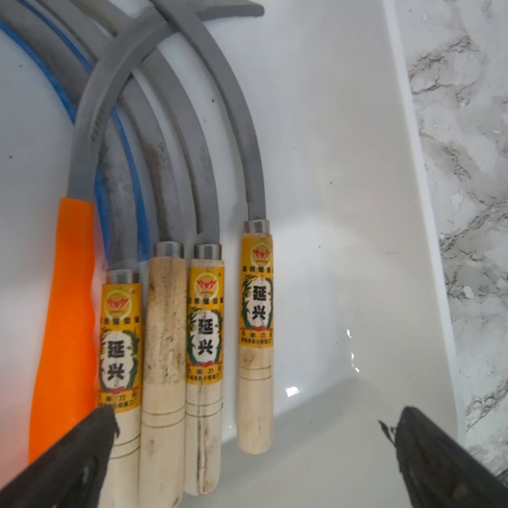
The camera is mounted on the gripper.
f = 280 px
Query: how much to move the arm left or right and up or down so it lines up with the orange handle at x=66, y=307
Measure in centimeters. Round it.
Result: 9 left and 0 up
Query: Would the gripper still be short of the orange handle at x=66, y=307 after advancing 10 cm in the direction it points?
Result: no
